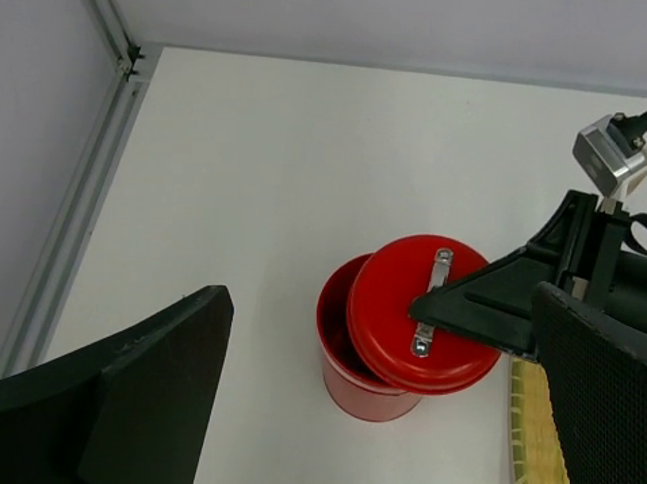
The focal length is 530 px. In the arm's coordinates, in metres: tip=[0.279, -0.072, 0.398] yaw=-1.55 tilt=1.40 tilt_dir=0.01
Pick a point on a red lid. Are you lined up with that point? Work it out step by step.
Red lid: at (391, 279)
Going straight down, the gripper lands at: (350, 461)
Gap right in the picture ≈ 0.021 m
Gap up in the picture ≈ 0.091 m
Picture right, in the arm's axes = (cos(yaw), sin(yaw)) = (cos(-1.55), sin(-1.55)) = (0.021, -1.000)
Picture up, in the arm's axes = (-sin(yaw), cos(yaw)) = (1.000, 0.021)
Move = gap right · picture right + gap up · picture up = 0.021 · (0.021, -1.000) + 0.091 · (1.000, 0.021) = (0.091, -0.019) m
New position = tip + move = (0.279, -0.072) + (0.091, -0.019) = (0.370, -0.091) m
Length of the move = √(0.091² + (-0.019)²) = 0.093 m
Lined up (within 0.02 m)? 0.093 ≥ 0.02, so no
